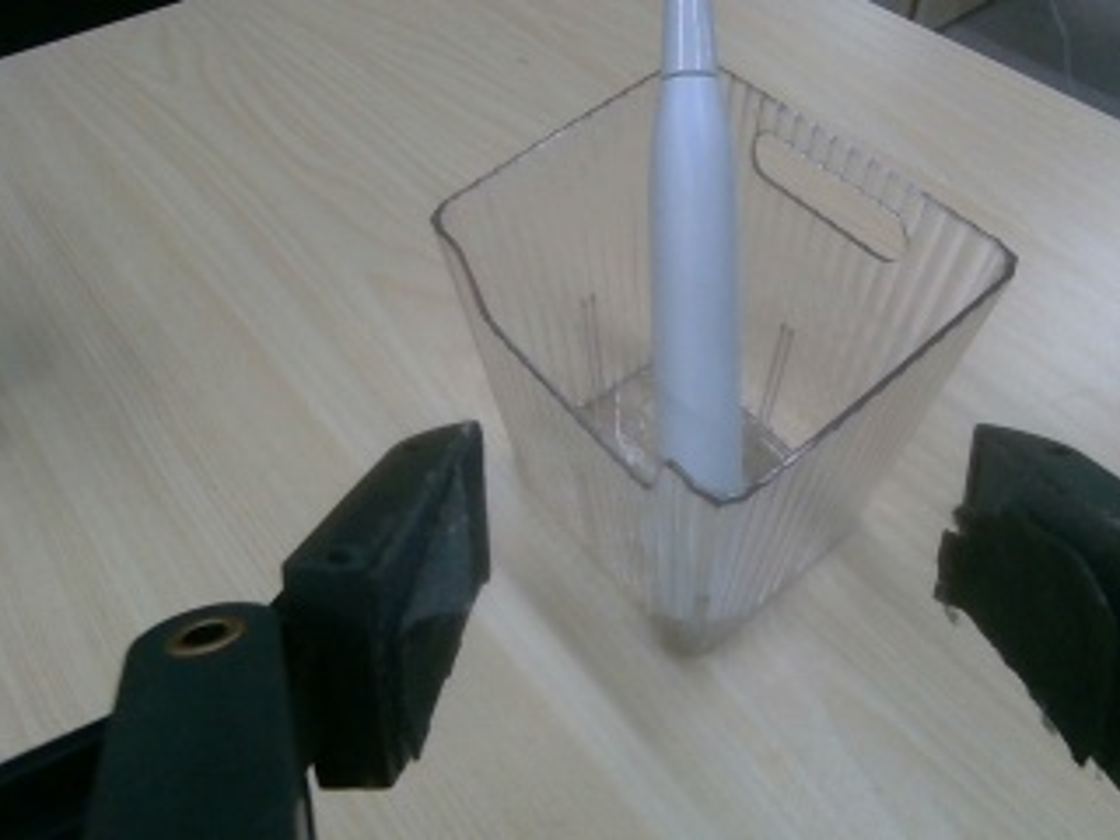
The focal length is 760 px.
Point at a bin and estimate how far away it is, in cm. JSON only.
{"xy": [736, 376], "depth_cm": 20.4}
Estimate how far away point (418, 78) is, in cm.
41.2
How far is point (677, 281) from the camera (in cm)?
19.5
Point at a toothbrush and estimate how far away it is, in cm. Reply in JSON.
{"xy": [694, 246], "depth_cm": 19.3}
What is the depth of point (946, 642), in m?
0.237
